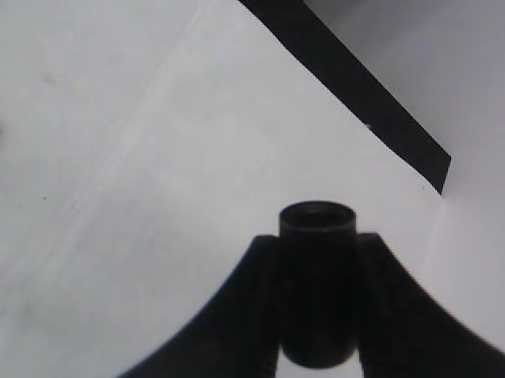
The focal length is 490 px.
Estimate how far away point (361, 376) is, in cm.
50.4
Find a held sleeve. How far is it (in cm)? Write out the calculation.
Position in the image: (316, 296)
Edges: (318, 201), (318, 369)
Size in pixels = 369 - 201 = 168 px
Physical size: about 3.8 cm
Depth = focal length * physical size / size in pixels = 490 * 3.8 / 168 = 11.1 cm
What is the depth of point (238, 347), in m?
0.07
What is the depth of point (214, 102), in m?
0.42
